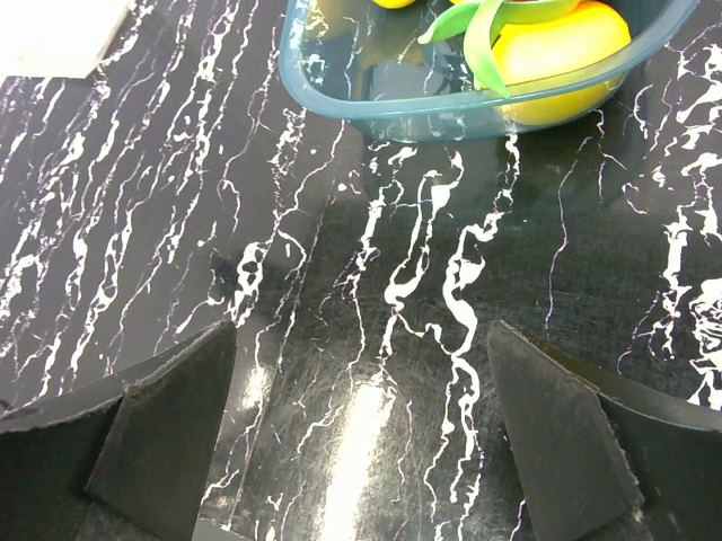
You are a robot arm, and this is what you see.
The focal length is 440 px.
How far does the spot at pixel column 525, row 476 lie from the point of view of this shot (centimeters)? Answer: Approximately 11.8 centimeters.
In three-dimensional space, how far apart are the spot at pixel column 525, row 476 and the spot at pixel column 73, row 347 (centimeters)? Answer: Approximately 42.1 centimeters.
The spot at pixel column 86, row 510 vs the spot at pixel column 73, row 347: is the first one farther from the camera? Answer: No.
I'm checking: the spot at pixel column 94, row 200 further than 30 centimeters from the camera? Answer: Yes.
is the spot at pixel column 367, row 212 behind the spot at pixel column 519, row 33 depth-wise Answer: Yes.
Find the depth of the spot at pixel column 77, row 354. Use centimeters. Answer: Approximately 39.7 centimeters.
